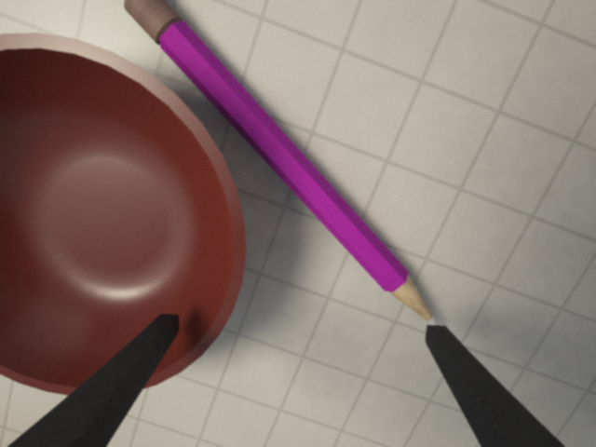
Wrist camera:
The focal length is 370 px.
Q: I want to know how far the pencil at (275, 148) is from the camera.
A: ~10.0 centimeters
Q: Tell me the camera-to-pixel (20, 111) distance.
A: ~9.8 centimeters
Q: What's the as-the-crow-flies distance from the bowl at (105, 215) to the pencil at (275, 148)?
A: ~5.6 centimeters
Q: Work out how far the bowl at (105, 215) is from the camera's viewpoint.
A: ~11.2 centimeters
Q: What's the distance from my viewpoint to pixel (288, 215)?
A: ~11.4 centimeters
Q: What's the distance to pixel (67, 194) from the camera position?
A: ~11.1 centimeters
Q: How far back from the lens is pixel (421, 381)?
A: ~12.7 centimeters
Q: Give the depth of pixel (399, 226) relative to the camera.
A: ~11.3 centimeters
